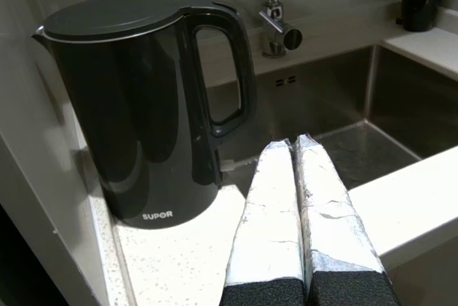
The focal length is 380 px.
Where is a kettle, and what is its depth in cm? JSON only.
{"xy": [117, 39], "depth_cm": 29.8}
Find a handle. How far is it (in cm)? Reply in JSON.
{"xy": [209, 14], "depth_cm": 34.3}
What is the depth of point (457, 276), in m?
0.574
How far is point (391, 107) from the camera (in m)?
0.884
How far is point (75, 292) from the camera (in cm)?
23.6
